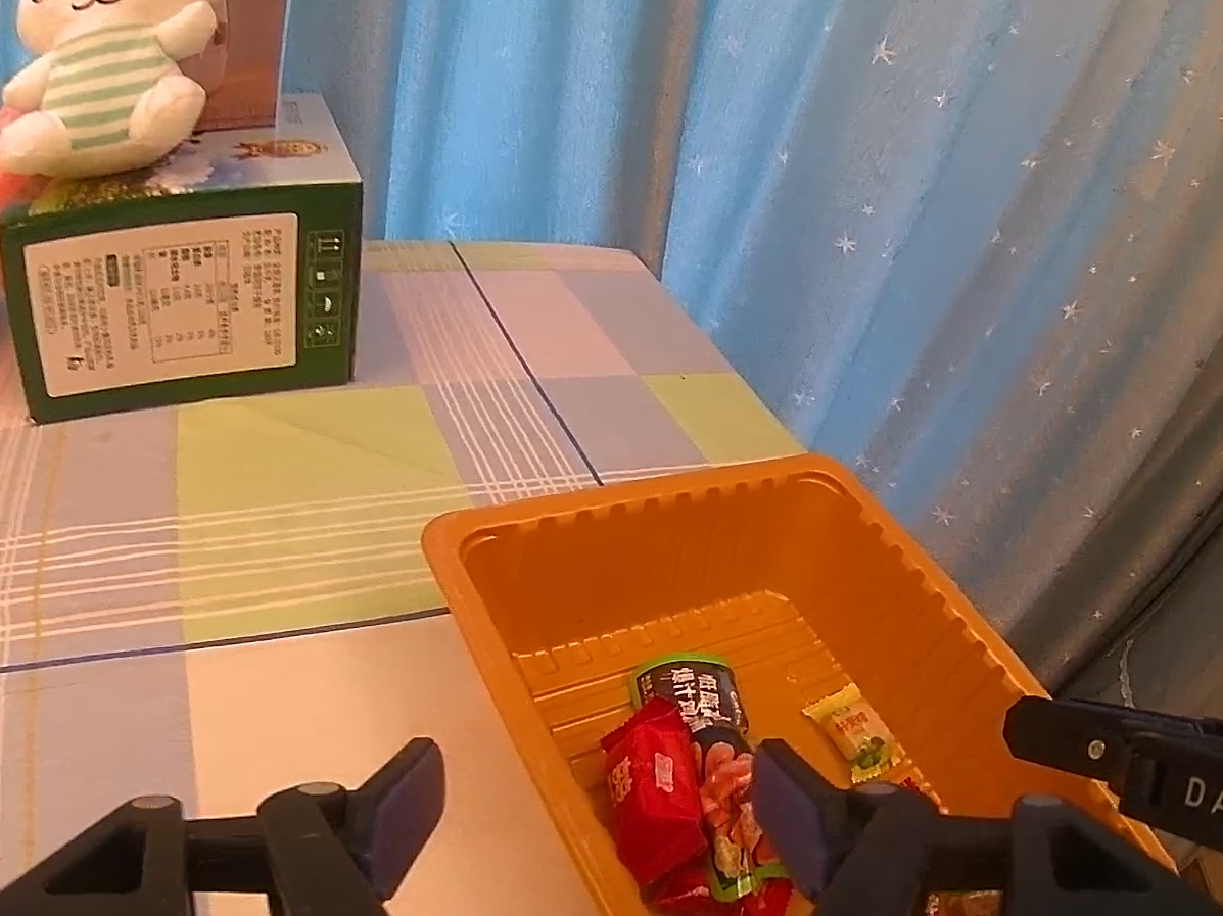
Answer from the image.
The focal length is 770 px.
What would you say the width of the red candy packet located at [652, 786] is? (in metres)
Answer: ~0.030 m
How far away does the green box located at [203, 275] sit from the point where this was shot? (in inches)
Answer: ~13.3 in
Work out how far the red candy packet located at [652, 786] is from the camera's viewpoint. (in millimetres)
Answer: ~250 mm
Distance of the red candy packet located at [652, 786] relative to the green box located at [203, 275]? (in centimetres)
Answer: ~33.0 cm
